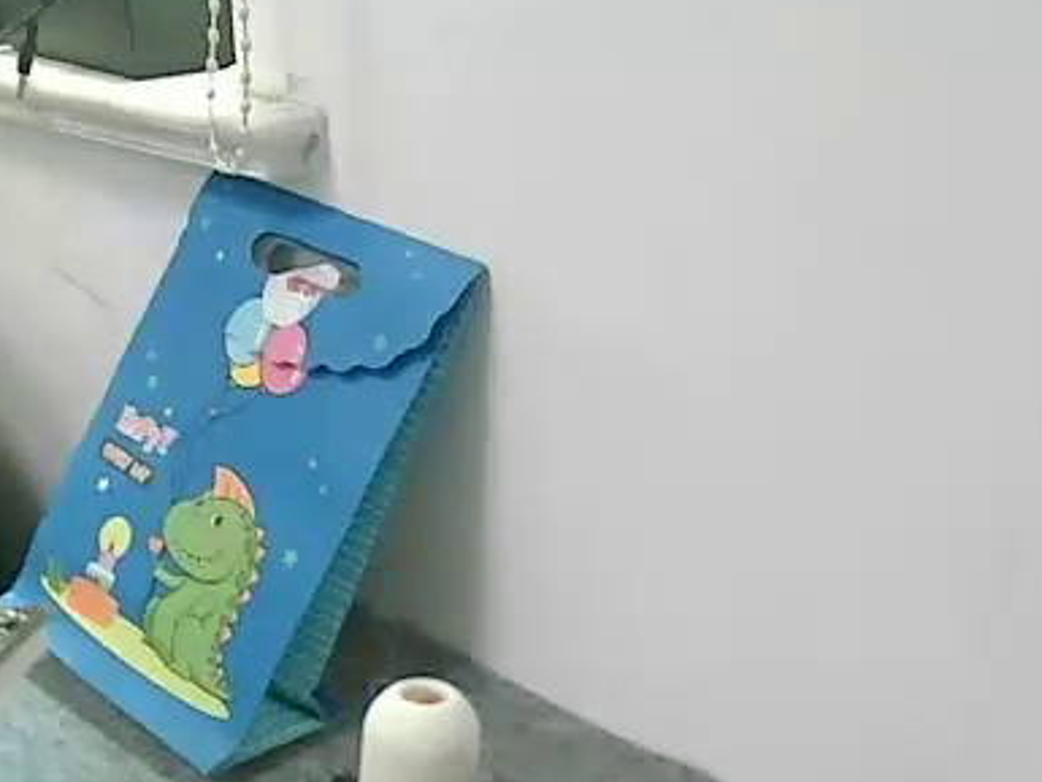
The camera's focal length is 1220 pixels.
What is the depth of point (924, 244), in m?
0.437
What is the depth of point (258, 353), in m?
0.643
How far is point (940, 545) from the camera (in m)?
0.467
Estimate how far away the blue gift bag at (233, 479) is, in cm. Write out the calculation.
True span: about 28.2 cm
Edge pixels: (140, 723), (336, 210)
Apparent span = sqrt((336 - 140)^2 + (723 - 210)^2) = 549 px
Depth = focal length * true span / apparent span = 1220 * 28.2 / 549 = 62.7 cm
